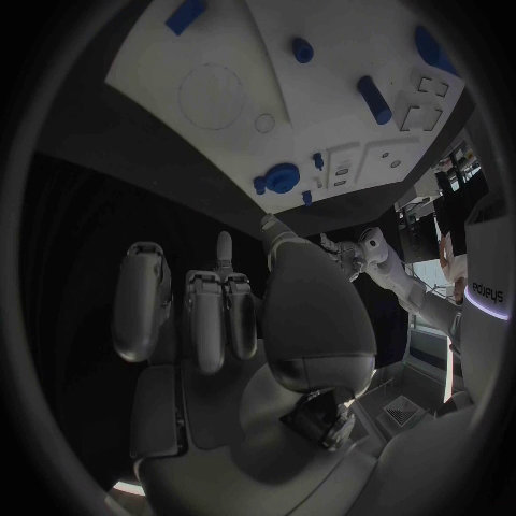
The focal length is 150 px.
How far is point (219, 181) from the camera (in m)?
0.226
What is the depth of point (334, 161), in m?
0.191
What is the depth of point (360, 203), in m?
0.370
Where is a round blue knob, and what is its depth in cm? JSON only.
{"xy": [282, 177], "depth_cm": 21.5}
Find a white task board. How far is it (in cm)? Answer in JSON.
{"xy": [258, 96], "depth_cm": 10.7}
